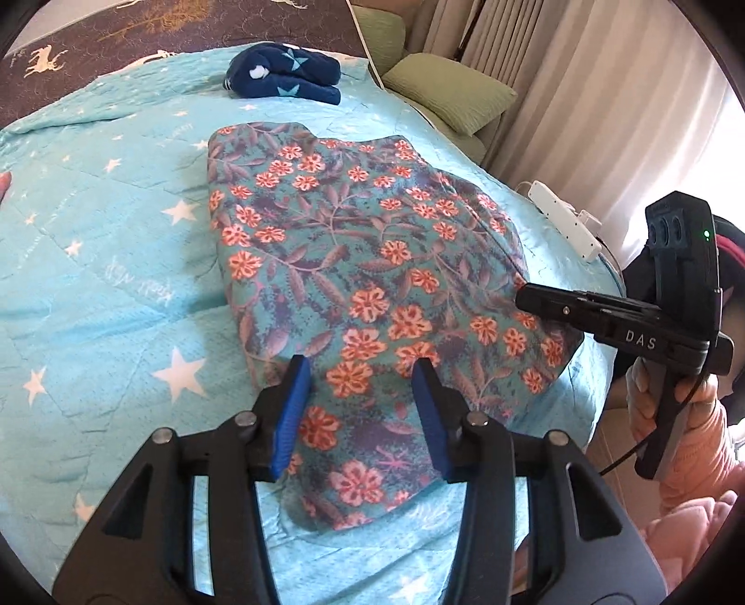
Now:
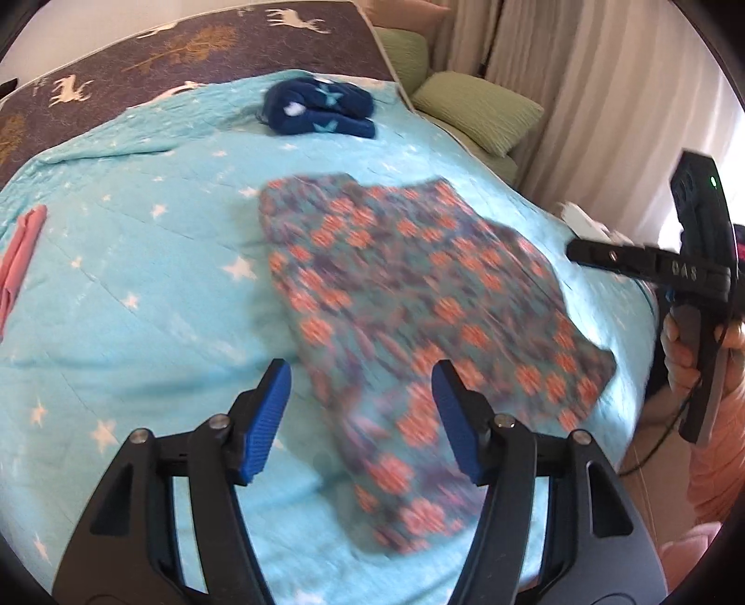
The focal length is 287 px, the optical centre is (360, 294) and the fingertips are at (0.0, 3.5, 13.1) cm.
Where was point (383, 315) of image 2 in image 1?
[321, 254]
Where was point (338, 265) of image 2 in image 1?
[280, 204]
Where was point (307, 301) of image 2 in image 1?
[239, 237]
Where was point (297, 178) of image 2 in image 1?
[249, 125]
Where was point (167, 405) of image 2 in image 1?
[95, 347]
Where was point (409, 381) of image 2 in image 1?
[344, 326]
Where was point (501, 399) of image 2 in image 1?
[452, 349]
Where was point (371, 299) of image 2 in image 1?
[310, 237]
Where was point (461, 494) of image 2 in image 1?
[404, 457]
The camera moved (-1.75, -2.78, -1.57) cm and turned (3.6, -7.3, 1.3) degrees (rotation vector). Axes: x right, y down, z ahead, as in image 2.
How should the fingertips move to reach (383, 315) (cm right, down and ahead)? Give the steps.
Same point in image 1: (321, 254)
Lens distortion: small
Without the rotation = (321, 254) rotated by (-3.6, 7.3, -1.3) degrees = (357, 273)
Parallax in y = 273 - 315 = -42 px
Pixels from centre = 273 - 294 = -21 px
Depth = (focal length * move down - pixels from centre * move ahead) / parallax = (287 * (-2.78) - (-21) * (-1.57)) / (-42) = (-797.86 - 32.97) / (-42) = -830.83 / (-42) = 19.8 cm
Right of the camera = (x - centre x) * depth / focal length = (383 - 360) * 19.8 / 287 = 1.6 cm
Down from the camera = (y - centre y) * depth / focal length = (315 - 294) * 19.8 / 287 = 1.4 cm
Offset = (right, down, depth) - fingertips = (1.6, 1.4, 19.8) - (0.0, 3.5, 13.1) = (1.6, -2.1, 6.7) cm
Between the fingers? no
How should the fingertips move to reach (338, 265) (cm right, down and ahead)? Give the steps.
Same point in image 1: (280, 204)
Lens distortion: too large to triangulate
Estimated depth ≈ 22.1 cm
Right of the camera = (x - centre x) * depth / focal length = (338 - 360) * 22.1 / 287 = -1.7 cm
Down from the camera = (y - centre y) * depth / focal length = (265 - 294) * 22.1 / 287 = -2.2 cm
Offset = (right, down, depth) - fingertips = (-1.7, -2.2, 22.1) - (0.0, 3.5, 13.1) = (-1.7, -5.7, 9.0) cm
Between the fingers? no
